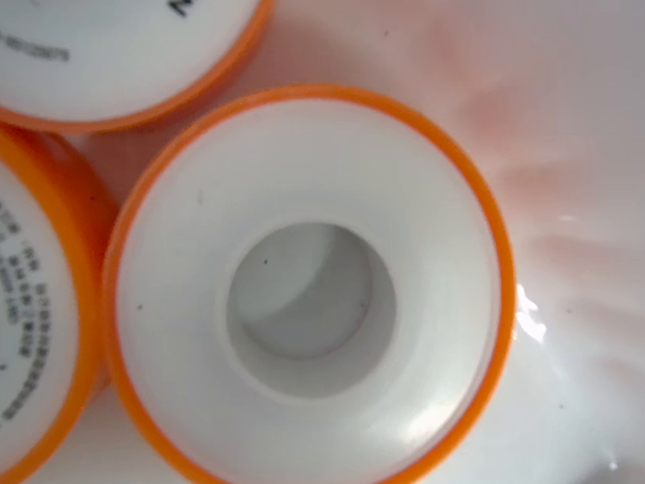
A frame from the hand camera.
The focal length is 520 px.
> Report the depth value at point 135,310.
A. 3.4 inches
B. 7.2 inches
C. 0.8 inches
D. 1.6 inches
A
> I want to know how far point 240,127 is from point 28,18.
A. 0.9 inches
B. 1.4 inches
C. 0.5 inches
B
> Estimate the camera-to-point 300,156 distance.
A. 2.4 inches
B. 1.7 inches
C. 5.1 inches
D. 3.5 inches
D
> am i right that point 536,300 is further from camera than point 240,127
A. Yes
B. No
A
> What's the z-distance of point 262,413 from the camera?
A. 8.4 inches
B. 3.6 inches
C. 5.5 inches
B
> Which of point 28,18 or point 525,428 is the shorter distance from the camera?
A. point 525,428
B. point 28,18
B
